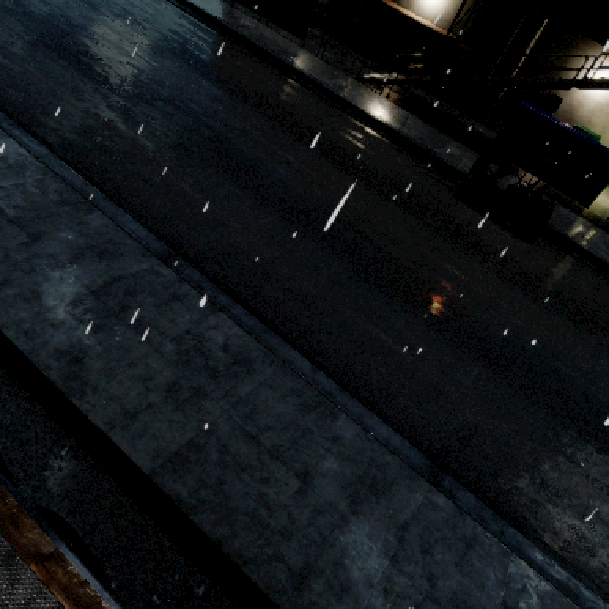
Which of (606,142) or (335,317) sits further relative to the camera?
(606,142)

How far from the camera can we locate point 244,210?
33.7ft

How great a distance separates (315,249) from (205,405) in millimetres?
4852

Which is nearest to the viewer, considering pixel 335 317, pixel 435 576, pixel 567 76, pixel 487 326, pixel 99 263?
pixel 435 576

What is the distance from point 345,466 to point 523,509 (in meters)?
2.87

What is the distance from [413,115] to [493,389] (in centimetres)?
1349

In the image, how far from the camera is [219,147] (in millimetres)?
11923

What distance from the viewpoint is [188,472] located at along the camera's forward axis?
5428 mm

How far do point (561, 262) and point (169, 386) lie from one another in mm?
12429

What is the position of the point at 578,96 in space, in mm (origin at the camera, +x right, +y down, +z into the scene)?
(12719, -9647, 23227)

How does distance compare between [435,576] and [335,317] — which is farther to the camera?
[335,317]

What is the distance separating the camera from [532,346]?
10.4 m

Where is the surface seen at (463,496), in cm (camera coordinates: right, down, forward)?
(205, 248, 651)

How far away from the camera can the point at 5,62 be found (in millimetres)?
11184

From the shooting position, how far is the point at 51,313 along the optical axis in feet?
20.7

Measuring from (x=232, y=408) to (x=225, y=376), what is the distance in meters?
0.49

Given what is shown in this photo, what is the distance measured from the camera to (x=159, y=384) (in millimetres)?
6117

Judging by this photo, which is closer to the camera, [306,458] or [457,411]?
[306,458]

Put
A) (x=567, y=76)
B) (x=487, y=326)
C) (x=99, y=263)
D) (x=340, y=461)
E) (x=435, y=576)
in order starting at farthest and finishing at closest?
(x=567, y=76), (x=487, y=326), (x=99, y=263), (x=340, y=461), (x=435, y=576)

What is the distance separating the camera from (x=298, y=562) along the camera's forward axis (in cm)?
515

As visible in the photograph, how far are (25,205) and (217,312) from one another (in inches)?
132

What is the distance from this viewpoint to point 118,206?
28.6 feet

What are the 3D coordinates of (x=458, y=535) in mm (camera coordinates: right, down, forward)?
(1856, 2783, 6081)
